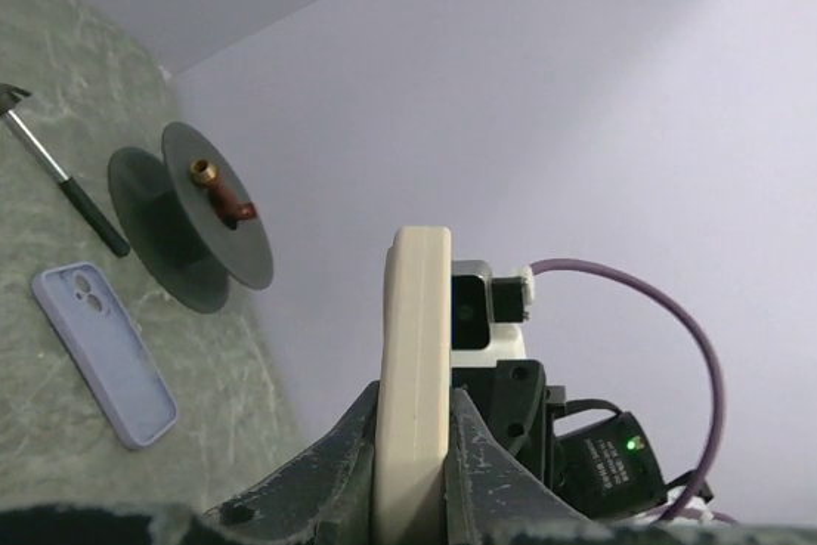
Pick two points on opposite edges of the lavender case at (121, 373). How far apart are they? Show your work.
Physical size ≈ 15.4 cm
Opposite edges: (58, 267), (159, 436)
Size in pixels = √((159 - 58)² + (436 - 267)²) = 197 px
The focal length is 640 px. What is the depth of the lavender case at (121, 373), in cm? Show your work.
Depth = focal length × physical size / size in pixels = 640 × 15.4 / 197 = 50.0 cm
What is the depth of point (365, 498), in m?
0.091
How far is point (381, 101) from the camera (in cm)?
88.2
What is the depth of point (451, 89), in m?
0.870
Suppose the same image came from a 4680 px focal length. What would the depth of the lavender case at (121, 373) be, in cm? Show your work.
Depth = focal length × physical size / size in pixels = 4680 × 15.4 / 197 = 365.8 cm
